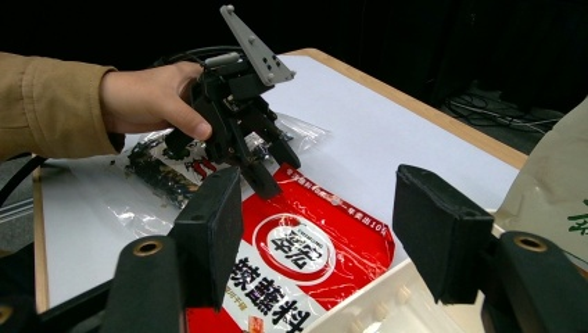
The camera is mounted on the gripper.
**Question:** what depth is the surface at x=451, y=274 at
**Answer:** Depth: 7 centimeters.

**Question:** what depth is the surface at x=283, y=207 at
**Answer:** Depth: 32 centimeters.

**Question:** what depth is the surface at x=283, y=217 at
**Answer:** Depth: 31 centimeters.

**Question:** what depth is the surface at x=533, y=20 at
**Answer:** Depth: 165 centimeters.

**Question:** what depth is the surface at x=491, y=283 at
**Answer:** Depth: 7 centimeters.

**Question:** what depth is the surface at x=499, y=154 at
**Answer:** Depth: 42 centimeters.

